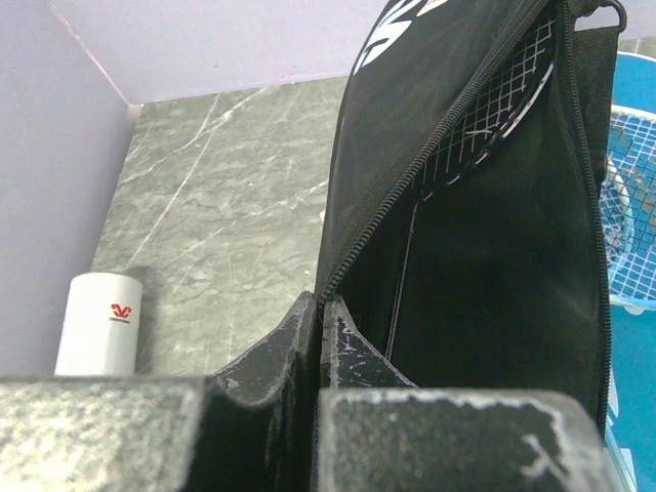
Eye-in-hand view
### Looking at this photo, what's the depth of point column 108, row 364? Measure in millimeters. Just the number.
398

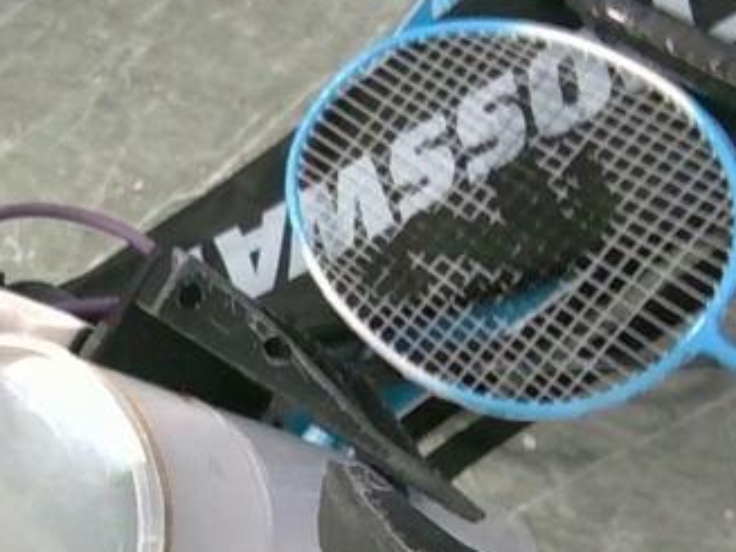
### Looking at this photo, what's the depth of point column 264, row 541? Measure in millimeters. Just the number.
195

